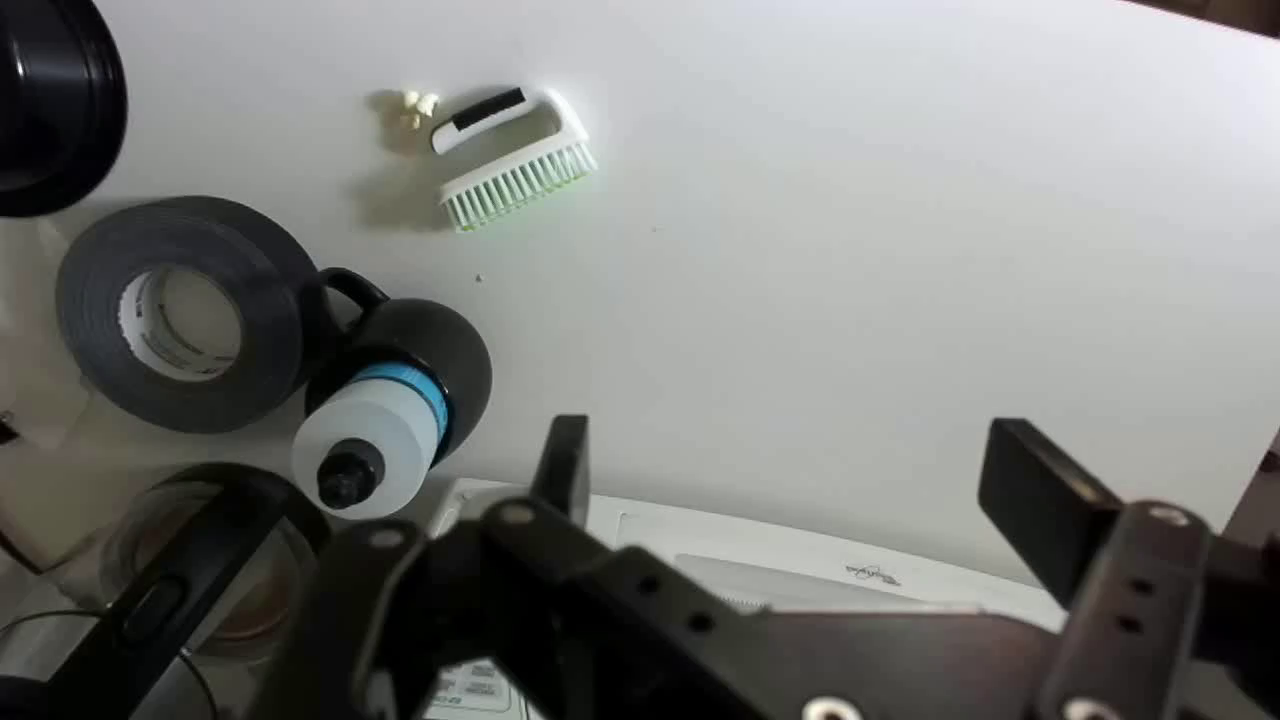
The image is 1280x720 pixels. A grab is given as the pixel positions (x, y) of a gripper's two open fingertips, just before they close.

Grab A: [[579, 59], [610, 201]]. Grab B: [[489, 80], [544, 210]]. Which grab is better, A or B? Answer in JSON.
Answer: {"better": "B", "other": "slips"}

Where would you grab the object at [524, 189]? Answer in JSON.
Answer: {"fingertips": [[476, 84], [538, 212]]}

